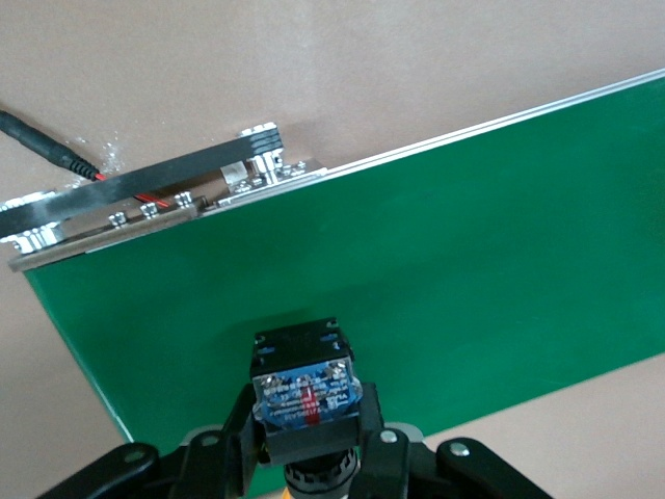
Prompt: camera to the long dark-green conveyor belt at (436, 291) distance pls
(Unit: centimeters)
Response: Its depth is about 19.1 centimeters.

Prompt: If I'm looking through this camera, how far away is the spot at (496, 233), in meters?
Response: Depth: 0.186 meters.

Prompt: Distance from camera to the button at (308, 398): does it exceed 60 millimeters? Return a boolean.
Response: true

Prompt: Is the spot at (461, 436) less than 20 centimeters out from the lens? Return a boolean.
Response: false

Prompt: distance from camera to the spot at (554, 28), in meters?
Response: That's 0.231 meters.

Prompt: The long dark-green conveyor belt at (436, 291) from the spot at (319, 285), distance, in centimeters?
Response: 5.6 centimeters or so.

